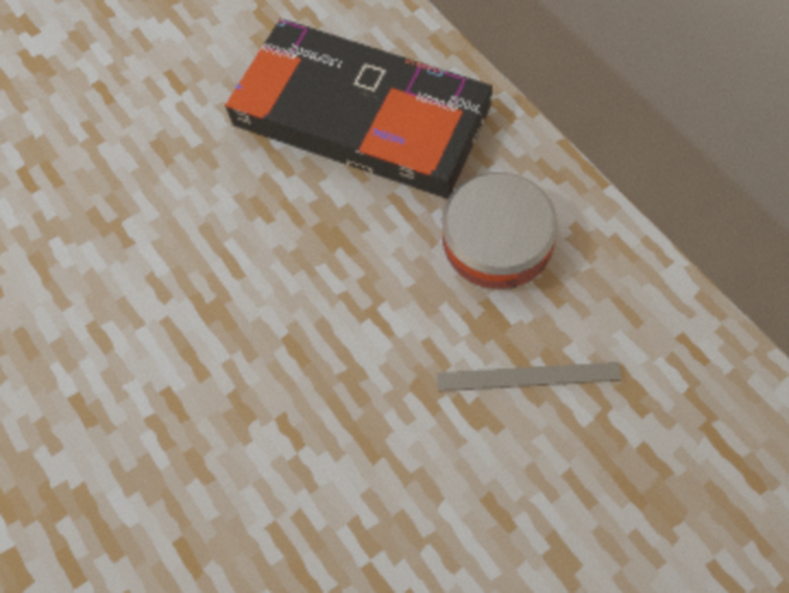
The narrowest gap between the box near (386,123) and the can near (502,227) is 0.009 metres.
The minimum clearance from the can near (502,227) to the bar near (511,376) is 0.060 metres.
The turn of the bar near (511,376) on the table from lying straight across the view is 2 deg.
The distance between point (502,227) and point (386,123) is 0.129 metres.
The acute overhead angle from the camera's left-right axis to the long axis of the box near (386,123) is 23 deg.
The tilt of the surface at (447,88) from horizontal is 0 deg.
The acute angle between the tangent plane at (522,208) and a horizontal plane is 0 deg.
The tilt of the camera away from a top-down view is 24 deg.
